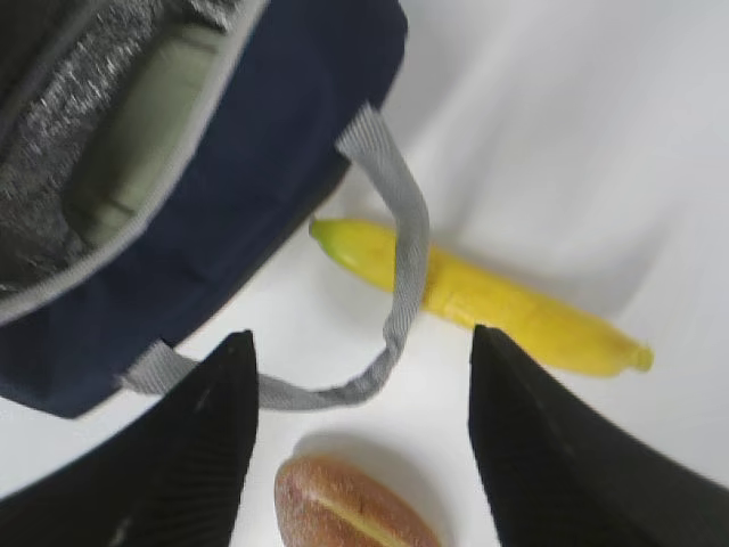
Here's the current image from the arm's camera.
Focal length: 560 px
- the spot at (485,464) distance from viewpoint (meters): 0.110
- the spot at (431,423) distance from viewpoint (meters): 0.382
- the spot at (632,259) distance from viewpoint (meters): 0.380
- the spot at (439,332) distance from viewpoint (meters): 0.390
